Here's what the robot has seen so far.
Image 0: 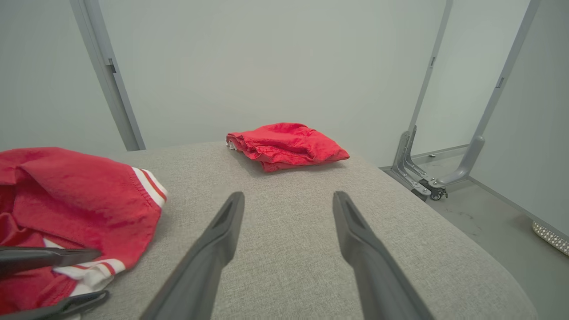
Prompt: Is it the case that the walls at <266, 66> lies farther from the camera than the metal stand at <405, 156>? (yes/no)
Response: no

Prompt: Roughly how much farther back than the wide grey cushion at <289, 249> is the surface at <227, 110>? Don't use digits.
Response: forty-seven centimetres

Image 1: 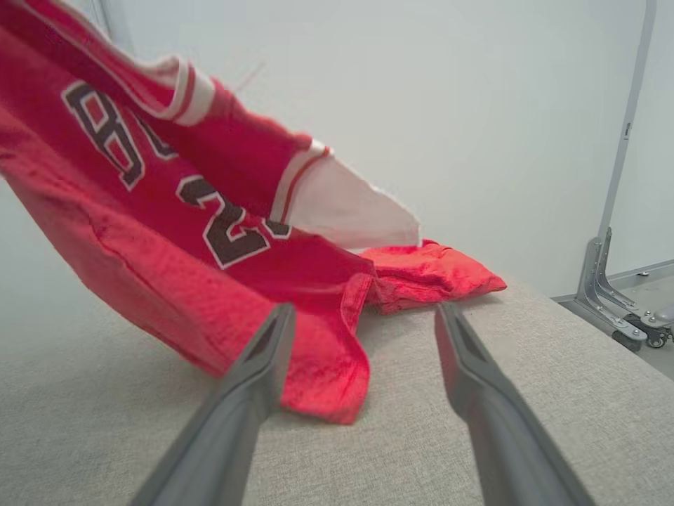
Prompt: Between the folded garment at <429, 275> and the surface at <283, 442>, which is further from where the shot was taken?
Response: the folded garment at <429, 275>

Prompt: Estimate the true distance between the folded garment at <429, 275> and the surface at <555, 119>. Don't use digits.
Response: sixty centimetres

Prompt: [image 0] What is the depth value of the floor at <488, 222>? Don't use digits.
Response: seventy-eight centimetres

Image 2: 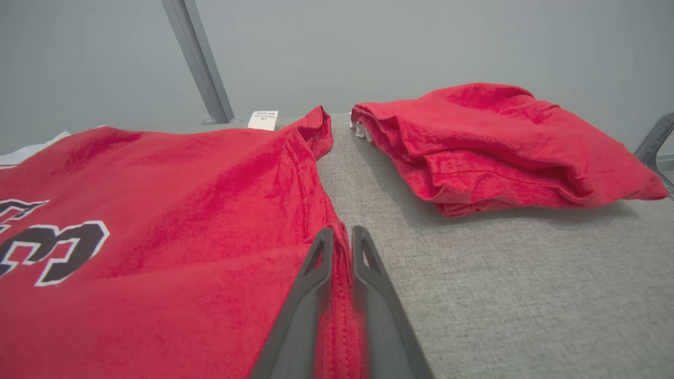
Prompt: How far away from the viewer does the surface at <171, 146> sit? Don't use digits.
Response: twenty-one centimetres

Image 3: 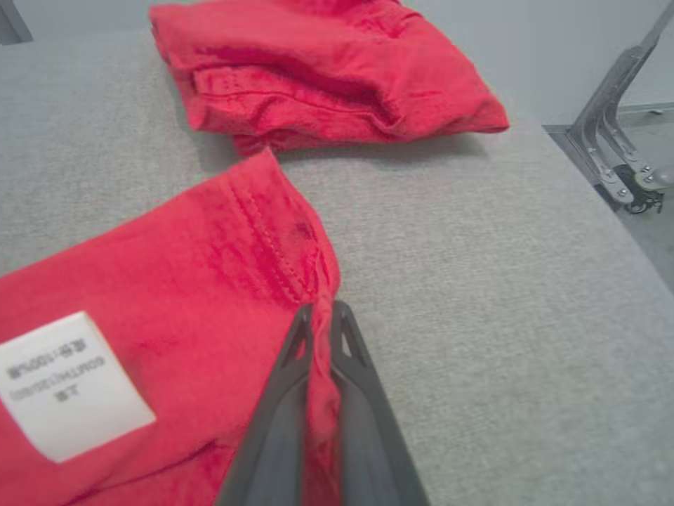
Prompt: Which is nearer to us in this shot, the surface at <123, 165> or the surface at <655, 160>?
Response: the surface at <123, 165>

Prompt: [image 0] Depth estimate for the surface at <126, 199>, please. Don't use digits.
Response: twenty centimetres

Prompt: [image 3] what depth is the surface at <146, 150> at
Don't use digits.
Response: seventeen centimetres

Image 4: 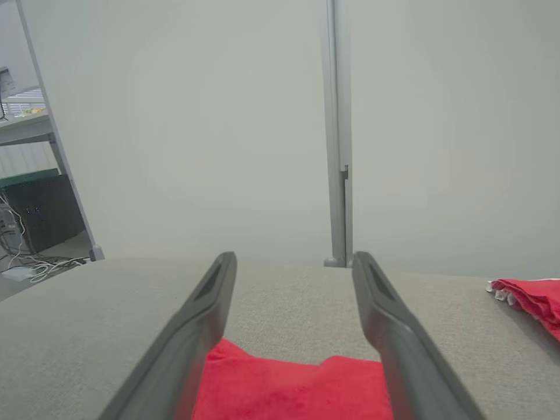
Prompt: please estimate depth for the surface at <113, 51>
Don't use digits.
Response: eighty-nine centimetres

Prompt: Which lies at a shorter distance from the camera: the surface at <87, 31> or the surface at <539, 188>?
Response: the surface at <539, 188>

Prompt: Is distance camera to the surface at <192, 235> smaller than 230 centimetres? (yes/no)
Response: yes

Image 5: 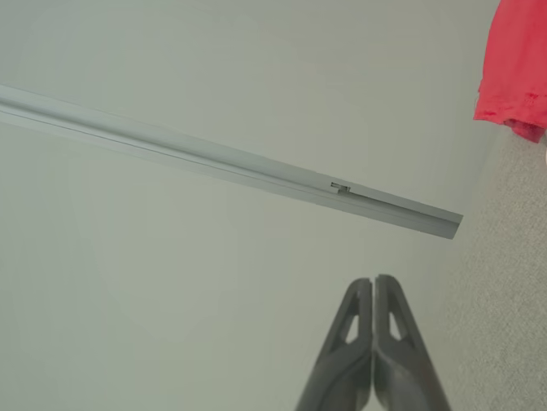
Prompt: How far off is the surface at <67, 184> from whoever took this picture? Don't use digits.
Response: eighty-two centimetres

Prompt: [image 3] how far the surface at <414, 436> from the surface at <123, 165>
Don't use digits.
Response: seventeen centimetres

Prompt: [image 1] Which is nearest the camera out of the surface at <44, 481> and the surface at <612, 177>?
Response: the surface at <44, 481>

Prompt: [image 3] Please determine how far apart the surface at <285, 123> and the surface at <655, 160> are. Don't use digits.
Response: eighty-nine centimetres

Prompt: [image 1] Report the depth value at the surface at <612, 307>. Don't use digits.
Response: eighty-six centimetres

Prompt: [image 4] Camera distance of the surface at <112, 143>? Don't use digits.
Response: ninety-eight centimetres

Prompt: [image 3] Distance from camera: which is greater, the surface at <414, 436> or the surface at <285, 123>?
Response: the surface at <285, 123>

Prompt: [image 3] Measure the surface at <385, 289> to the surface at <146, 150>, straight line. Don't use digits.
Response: thirteen centimetres

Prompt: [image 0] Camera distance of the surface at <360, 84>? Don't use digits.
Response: seventy-four centimetres

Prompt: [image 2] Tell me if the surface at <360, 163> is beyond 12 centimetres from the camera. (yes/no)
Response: yes

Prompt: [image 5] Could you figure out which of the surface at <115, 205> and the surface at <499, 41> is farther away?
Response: the surface at <115, 205>

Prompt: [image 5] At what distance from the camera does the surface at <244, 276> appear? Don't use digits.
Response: eighty-three centimetres

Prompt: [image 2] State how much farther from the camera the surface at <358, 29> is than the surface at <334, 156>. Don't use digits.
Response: twenty-four centimetres

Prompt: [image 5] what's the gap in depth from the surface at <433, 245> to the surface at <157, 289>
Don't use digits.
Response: sixteen centimetres

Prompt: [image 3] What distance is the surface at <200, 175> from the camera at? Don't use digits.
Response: sixteen centimetres

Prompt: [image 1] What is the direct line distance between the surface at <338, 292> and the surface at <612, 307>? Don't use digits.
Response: ninety-five centimetres

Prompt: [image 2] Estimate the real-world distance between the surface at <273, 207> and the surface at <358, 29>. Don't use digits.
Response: forty-four centimetres

